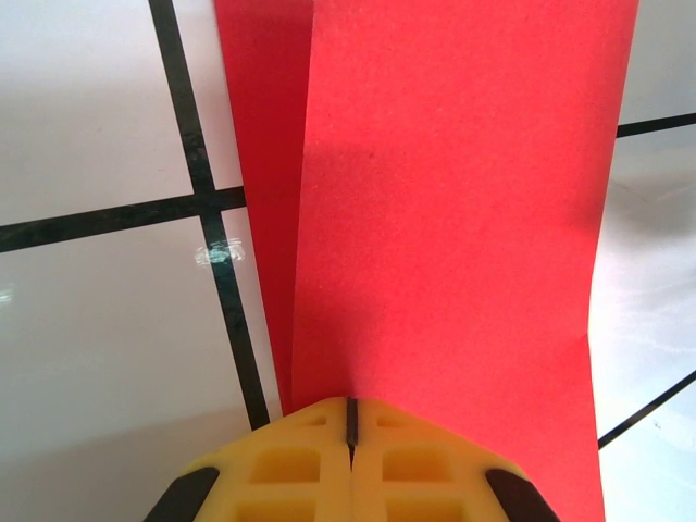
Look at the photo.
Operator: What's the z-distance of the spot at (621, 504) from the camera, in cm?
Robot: 15.0
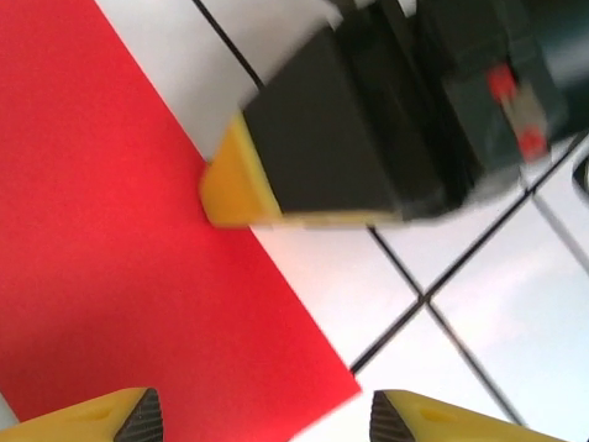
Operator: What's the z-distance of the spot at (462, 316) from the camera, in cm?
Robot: 22.4
